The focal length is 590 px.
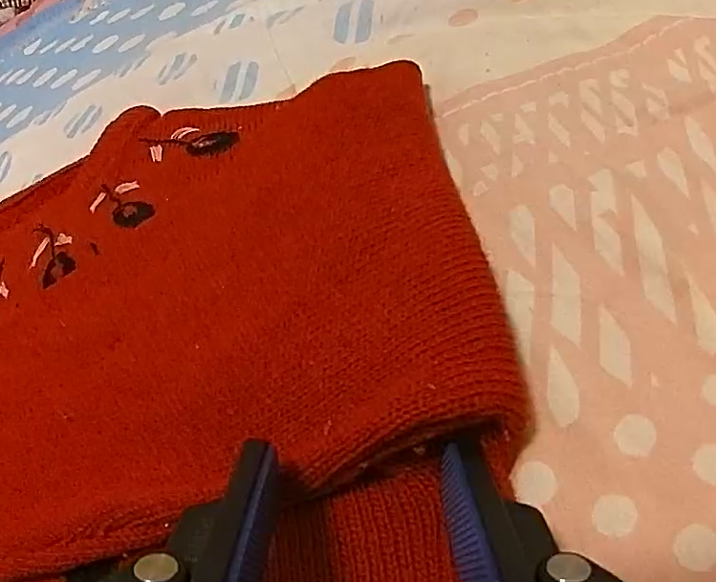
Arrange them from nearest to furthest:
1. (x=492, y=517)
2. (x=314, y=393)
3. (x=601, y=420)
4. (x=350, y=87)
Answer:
(x=492, y=517) → (x=601, y=420) → (x=314, y=393) → (x=350, y=87)

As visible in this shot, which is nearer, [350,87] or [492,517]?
[492,517]

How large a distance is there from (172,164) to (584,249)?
0.18m

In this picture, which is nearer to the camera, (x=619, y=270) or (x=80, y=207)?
(x=619, y=270)

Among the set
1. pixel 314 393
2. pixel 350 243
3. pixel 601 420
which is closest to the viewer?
pixel 601 420

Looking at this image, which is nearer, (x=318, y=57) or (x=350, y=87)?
(x=350, y=87)

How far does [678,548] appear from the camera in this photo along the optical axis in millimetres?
88

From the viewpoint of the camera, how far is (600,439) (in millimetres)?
109

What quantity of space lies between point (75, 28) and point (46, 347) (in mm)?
591

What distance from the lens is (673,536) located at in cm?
9.0

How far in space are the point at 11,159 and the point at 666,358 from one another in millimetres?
382

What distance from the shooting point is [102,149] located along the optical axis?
27.4 centimetres

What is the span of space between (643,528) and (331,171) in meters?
0.14

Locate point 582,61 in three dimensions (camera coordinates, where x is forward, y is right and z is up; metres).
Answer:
(0.208, 0.088, 0.090)

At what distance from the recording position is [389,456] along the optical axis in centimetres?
12.0

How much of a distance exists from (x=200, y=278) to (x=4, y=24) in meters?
1.31

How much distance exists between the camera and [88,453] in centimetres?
14.3

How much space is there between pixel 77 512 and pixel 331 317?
0.269 ft

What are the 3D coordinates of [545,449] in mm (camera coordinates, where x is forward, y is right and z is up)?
(112, 38, -32)

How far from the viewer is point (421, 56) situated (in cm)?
24.5

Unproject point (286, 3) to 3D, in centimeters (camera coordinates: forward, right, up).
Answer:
(35.0, -4.6, 18.7)

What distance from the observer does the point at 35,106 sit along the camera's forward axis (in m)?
0.43

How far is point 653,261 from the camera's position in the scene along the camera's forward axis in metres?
0.14
